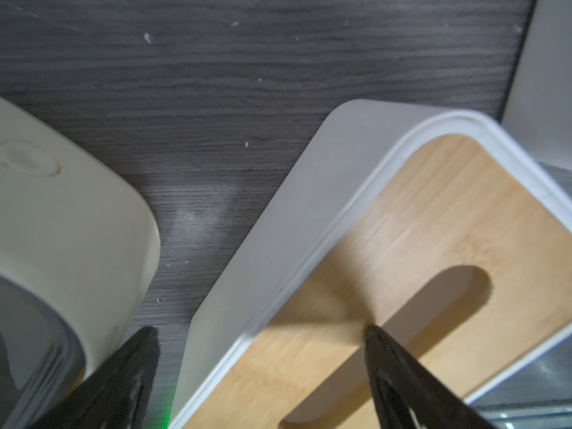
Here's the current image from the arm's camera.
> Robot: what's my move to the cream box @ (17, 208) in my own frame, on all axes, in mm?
69 mm to the left, 56 mm up and 1 mm back
